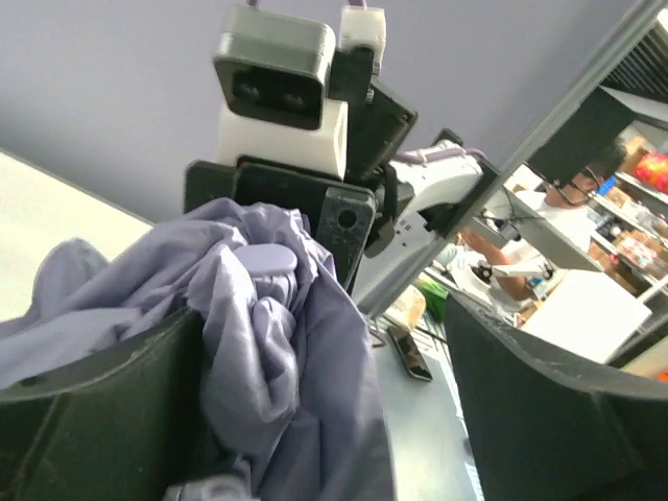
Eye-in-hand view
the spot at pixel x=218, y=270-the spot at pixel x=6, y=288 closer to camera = spot at pixel x=218, y=270
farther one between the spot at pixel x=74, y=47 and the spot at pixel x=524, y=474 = spot at pixel x=74, y=47
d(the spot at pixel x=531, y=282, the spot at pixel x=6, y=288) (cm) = 139.6
